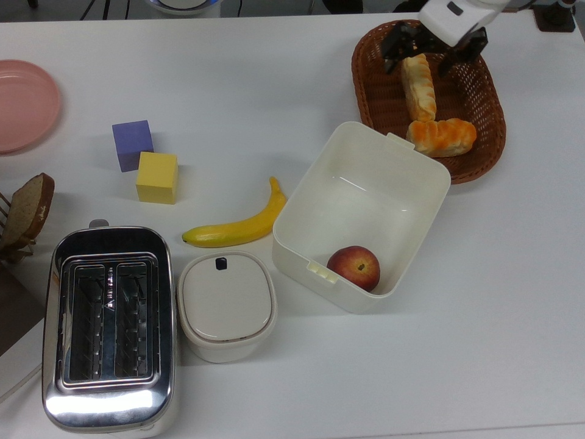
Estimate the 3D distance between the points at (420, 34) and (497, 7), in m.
0.120
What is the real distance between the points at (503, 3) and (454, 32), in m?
0.072
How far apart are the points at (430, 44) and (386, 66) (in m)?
0.085
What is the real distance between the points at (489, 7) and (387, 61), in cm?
19.6
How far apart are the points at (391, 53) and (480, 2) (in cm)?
16.7
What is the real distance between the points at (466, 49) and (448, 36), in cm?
19.0
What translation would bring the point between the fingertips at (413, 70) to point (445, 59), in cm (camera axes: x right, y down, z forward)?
4.6, -1.3, -1.6
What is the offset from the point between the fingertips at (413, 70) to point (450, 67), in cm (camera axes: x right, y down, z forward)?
4.9, 0.3, -2.7
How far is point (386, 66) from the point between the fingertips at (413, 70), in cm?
5.7
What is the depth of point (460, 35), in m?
0.691
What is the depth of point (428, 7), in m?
0.697
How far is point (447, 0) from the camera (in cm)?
69.5
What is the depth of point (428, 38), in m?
0.804
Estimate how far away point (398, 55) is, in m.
0.843
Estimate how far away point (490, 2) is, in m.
0.685
